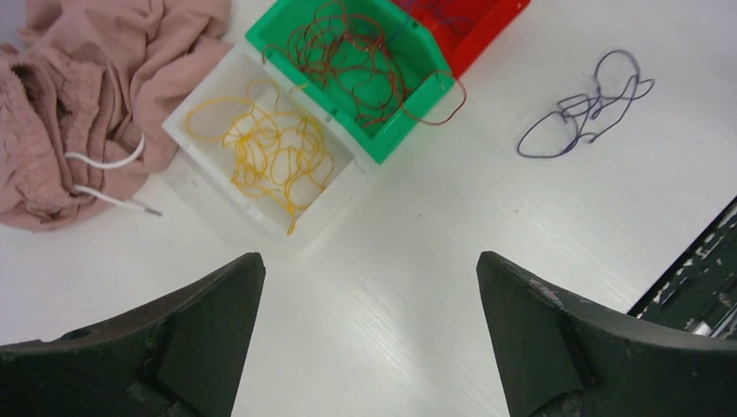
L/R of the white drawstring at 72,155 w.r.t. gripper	Left
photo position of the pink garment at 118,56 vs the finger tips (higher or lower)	Higher
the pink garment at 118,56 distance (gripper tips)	0.416 m
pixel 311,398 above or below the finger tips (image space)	Below
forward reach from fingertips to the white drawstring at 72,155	0.219 m
